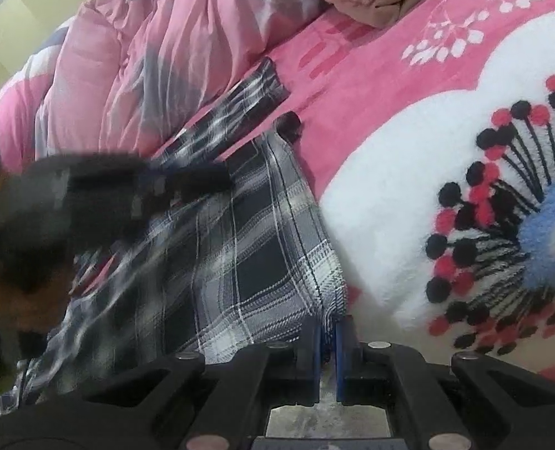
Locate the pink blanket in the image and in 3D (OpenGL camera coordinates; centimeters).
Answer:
(389, 69), at (7.6, 10.9, -26.9)

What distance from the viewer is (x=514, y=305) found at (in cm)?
14.8

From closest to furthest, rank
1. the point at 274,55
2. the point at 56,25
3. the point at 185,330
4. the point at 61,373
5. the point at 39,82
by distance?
the point at 185,330, the point at 61,373, the point at 274,55, the point at 39,82, the point at 56,25

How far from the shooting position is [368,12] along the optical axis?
1.196ft

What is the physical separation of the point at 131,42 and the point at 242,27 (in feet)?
1.04

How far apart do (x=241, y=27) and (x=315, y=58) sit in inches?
9.11

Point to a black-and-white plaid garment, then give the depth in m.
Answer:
(245, 246), 0.221 m

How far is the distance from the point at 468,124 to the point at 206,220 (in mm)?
175

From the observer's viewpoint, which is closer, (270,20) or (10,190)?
(10,190)

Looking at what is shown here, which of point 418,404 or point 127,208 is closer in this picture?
point 418,404

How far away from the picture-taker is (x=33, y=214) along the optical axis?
22.1 centimetres

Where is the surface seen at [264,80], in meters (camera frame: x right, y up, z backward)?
(-0.020, 0.188, -0.520)

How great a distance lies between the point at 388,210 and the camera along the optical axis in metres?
0.17

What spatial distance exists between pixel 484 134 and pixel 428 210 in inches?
1.68

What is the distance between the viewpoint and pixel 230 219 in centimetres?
25.5

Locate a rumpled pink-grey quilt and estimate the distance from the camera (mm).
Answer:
(156, 30), 653 mm

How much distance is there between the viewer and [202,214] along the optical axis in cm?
28.5

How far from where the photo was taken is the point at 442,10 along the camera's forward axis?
0.28 m

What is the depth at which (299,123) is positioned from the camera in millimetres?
301

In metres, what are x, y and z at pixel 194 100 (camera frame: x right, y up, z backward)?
(-0.141, 0.205, -0.665)
